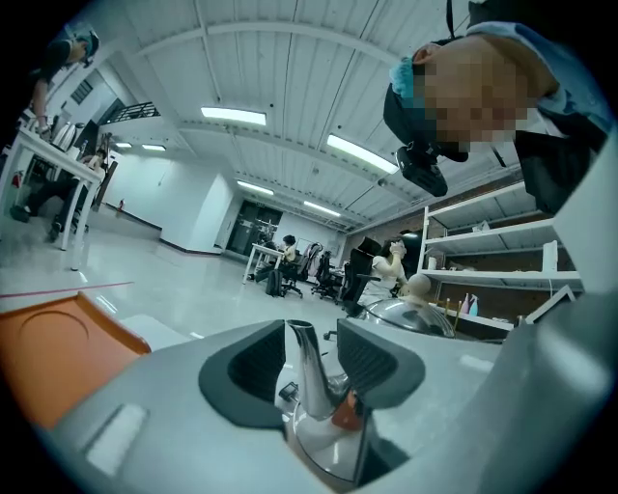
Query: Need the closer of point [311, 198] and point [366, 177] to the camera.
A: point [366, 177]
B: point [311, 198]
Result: A
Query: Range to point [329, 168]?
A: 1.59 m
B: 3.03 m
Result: B
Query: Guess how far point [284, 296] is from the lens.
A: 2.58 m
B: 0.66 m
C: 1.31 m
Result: A
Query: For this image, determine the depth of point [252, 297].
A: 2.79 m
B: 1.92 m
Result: B
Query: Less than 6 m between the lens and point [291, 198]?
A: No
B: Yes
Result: B
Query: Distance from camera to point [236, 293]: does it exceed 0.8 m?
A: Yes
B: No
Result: A
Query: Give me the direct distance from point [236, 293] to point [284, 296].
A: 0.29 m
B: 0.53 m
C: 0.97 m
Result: C
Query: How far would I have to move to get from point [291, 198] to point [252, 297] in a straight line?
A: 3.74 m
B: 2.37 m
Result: A
